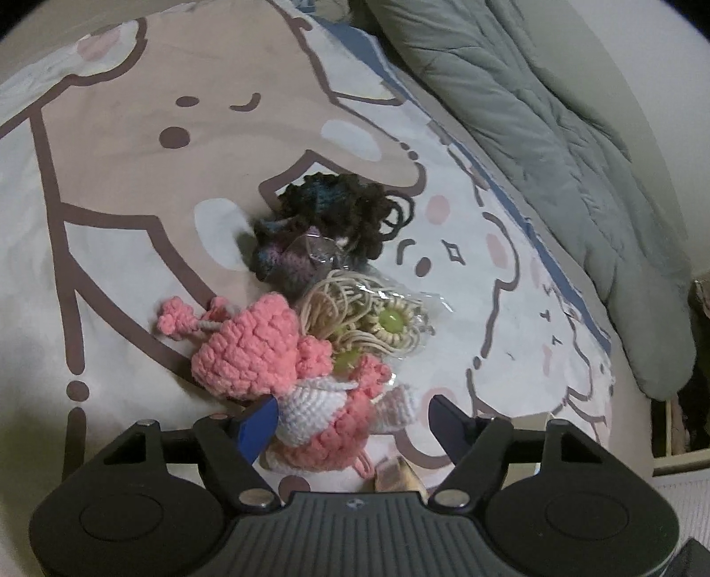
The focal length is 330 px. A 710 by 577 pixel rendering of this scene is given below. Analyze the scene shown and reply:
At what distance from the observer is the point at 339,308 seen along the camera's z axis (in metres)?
0.18

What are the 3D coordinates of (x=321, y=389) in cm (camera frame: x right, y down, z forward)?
(-1.7, 3.3, 16.5)

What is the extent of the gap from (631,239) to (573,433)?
0.90 meters

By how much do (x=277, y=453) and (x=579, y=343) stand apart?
54.1 cm

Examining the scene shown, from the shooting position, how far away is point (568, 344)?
1.515 feet

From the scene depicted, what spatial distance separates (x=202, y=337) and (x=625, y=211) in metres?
1.02

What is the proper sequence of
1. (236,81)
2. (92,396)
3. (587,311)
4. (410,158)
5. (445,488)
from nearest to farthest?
(445,488) → (92,396) → (236,81) → (410,158) → (587,311)

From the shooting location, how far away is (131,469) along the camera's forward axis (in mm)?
60

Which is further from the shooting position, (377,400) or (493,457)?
(377,400)

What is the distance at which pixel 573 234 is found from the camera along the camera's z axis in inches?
23.21

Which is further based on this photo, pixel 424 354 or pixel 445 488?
pixel 424 354

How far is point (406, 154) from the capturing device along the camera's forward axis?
0.33 metres

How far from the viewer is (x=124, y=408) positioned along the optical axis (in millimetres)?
145

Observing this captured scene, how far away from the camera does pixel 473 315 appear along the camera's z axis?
32.5 cm

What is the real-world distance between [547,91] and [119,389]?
0.98 m

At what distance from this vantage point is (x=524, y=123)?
47.2 centimetres

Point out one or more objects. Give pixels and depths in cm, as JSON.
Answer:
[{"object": "cartoon-bear bedspread", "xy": [133, 133], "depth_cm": 17.3}, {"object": "pink-and-white crochet toy", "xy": [319, 426], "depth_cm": 15.9}]

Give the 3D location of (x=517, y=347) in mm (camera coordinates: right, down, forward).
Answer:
(195, 27, 366)
